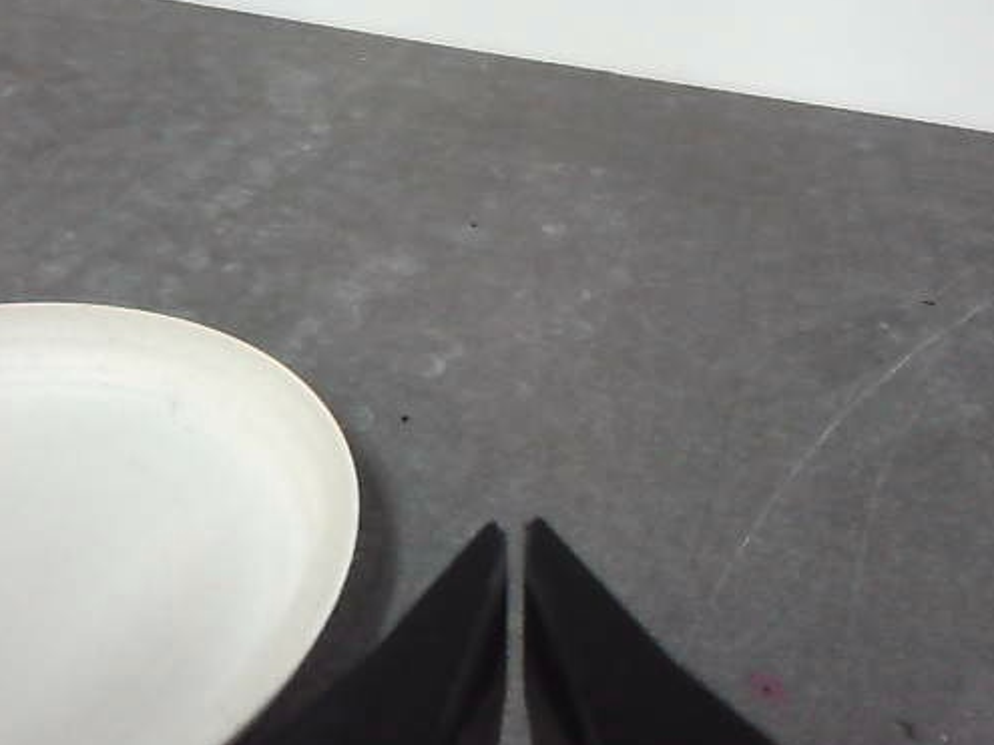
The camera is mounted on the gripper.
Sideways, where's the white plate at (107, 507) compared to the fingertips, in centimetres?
Left by 12.1 centimetres.

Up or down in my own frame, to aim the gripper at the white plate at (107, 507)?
Down.

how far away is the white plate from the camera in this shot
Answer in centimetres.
27.3 centimetres.

